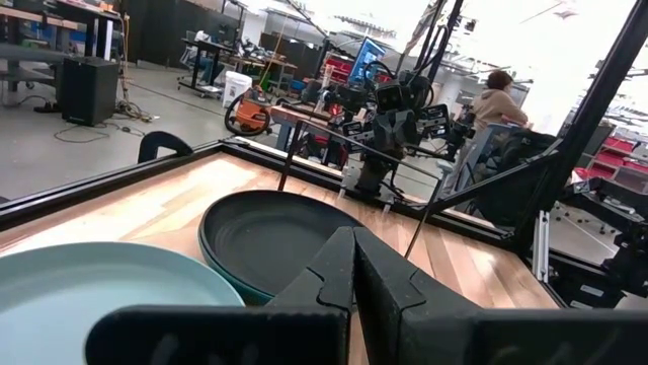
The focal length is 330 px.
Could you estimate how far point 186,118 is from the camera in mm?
3950

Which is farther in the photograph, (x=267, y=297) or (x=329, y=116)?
(x=329, y=116)

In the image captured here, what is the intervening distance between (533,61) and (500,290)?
4746mm

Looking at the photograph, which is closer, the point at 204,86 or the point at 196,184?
the point at 196,184

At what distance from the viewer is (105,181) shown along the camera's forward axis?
0.46 metres

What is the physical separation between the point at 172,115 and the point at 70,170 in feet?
5.96

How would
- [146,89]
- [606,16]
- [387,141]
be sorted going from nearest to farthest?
[387,141]
[606,16]
[146,89]

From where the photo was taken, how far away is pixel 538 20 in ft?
13.45

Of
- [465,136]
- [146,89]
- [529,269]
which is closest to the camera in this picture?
[529,269]

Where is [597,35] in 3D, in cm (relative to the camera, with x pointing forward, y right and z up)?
(382.5, 320.4, 175.6)

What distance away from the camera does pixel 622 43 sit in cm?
59.5

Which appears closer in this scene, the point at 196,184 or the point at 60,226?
the point at 60,226

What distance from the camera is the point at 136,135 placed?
3.12m

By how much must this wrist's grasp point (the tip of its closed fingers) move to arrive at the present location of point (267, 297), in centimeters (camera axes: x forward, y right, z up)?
(13.2, -5.3, -6.4)

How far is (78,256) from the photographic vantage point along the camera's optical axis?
24.9 centimetres

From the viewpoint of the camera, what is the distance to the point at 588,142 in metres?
0.65

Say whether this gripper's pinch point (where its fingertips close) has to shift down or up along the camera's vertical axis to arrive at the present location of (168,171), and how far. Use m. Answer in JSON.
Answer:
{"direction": "up", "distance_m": 0.043}

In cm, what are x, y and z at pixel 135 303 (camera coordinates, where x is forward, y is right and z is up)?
(24.7, -14.5, -9.0)

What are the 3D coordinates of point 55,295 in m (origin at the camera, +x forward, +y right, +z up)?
(0.234, -0.195, -0.080)

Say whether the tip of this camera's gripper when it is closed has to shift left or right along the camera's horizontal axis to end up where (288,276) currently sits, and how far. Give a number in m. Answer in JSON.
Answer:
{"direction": "left", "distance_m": 0.047}

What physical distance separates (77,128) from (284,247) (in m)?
3.35

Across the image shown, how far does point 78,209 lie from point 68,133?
299.3 centimetres

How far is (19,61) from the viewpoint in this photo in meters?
3.04

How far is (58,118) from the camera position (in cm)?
294.6

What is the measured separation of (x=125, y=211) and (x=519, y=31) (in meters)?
5.12

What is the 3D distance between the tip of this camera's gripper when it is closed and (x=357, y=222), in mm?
306

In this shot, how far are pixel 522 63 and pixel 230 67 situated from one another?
13.750ft
